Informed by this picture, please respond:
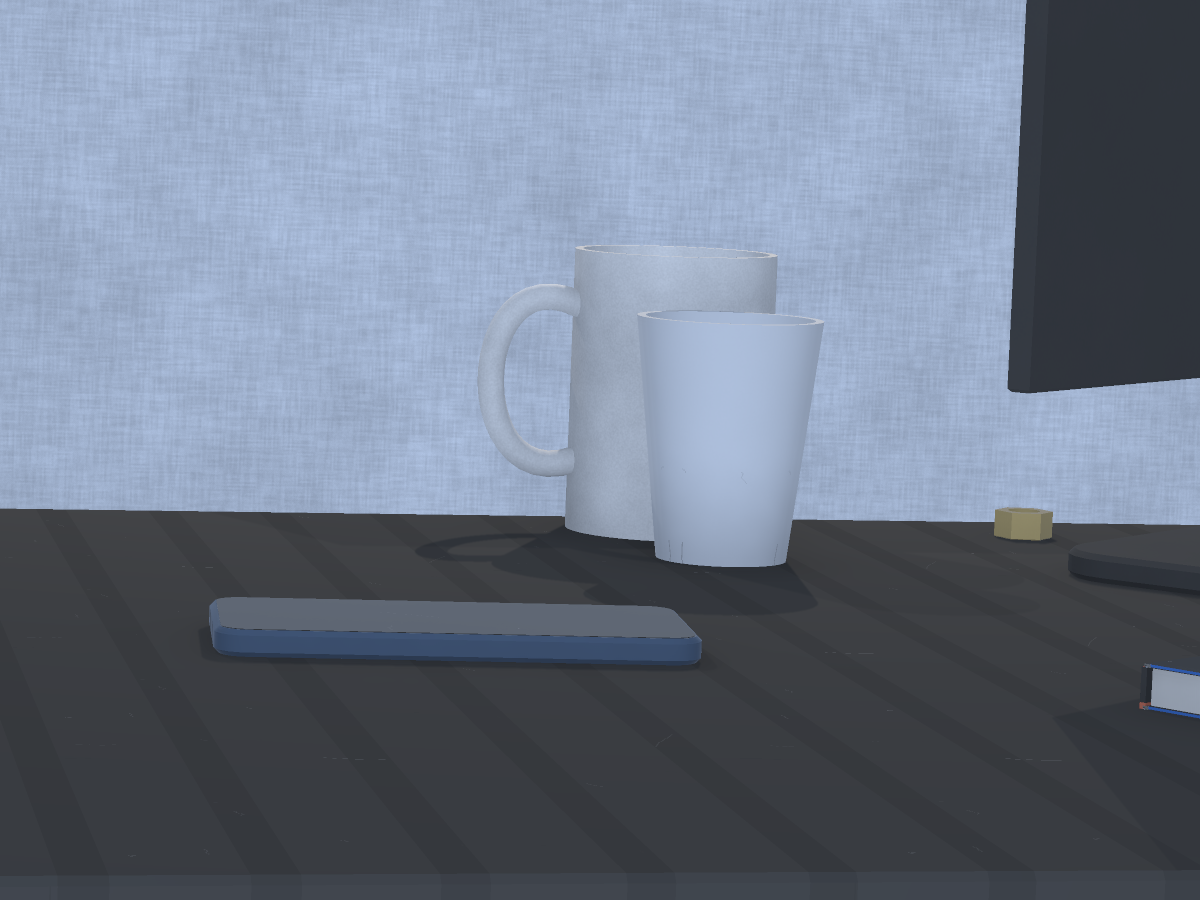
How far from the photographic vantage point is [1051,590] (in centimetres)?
141.7

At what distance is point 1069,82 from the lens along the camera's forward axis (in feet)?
4.152

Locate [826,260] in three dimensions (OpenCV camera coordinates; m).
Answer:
(0.108, -0.090, 1.942)

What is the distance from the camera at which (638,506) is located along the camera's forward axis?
1.512 metres

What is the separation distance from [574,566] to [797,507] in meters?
0.531

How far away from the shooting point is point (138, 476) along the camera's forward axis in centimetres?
188.6

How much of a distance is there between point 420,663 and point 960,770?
205 millimetres

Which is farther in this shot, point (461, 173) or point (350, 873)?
point (461, 173)

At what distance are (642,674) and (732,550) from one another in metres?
0.253

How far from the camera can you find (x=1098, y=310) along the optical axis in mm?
1293

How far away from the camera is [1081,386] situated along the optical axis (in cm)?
128.9

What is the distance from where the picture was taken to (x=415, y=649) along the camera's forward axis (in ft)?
3.950

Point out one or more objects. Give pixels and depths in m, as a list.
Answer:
- cup [726,431]: 1.435 m

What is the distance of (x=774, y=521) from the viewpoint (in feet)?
4.757

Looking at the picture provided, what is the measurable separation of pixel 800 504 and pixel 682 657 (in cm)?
74.2

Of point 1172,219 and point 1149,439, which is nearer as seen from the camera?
point 1172,219

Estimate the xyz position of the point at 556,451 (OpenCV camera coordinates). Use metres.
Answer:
(-0.016, 0.001, 1.534)

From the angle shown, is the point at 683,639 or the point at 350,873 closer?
the point at 350,873
